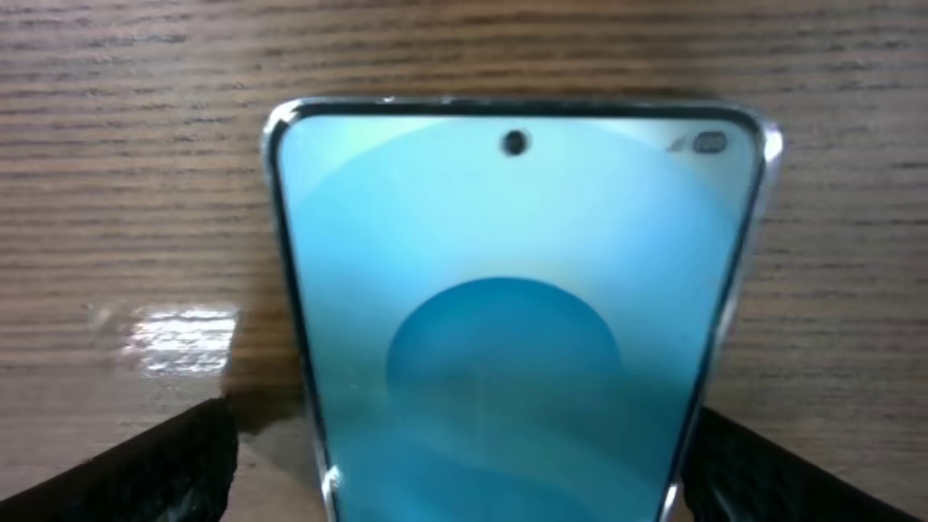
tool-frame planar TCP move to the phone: Right by 9 mm; up by 43 mm
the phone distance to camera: 75 mm
